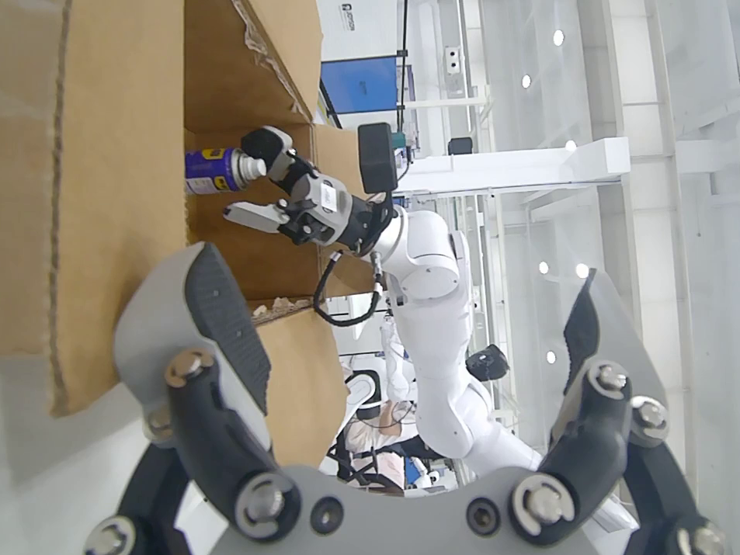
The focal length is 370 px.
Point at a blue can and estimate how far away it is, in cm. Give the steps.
Location: (209, 172)
Opposite edges: (224, 148), (226, 192)
Apparent size = sqrt((226 - 224)^2 + (192 - 148)^2) = 44 px
Real size: about 4.4 cm
Distance from the camera = focal length * real size / apparent size = 370 * 4.4 / 44 = 37.0 cm
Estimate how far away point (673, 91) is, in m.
4.43
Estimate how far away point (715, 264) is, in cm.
419.6
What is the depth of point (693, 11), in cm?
398.0
